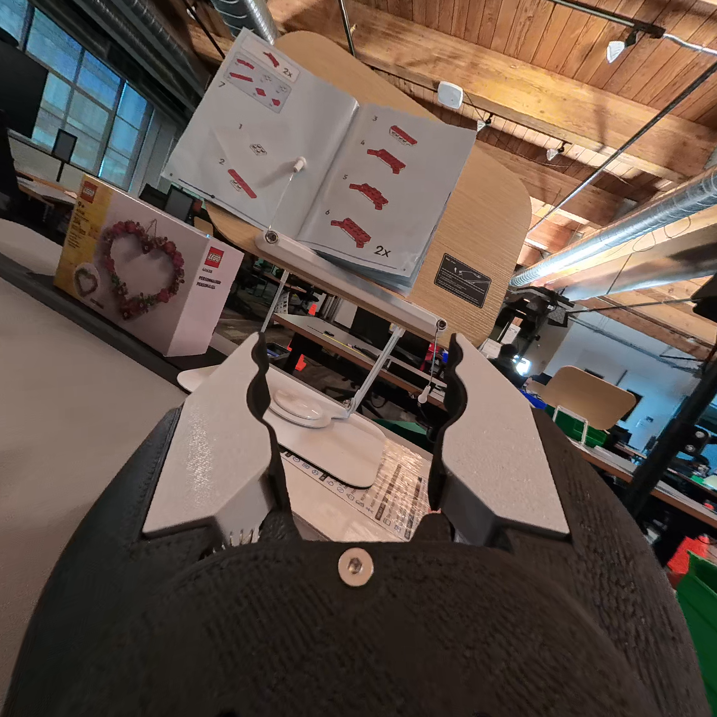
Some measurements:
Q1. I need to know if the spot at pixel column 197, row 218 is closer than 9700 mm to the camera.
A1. Yes

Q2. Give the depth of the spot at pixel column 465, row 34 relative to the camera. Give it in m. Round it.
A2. 2.68 m

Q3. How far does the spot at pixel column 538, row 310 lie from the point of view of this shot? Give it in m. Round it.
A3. 1.39 m

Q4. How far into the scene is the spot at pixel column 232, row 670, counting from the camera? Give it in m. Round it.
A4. 0.04 m

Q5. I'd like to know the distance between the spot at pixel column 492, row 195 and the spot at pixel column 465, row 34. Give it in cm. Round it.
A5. 363 cm

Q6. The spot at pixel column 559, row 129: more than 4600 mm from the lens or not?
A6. No

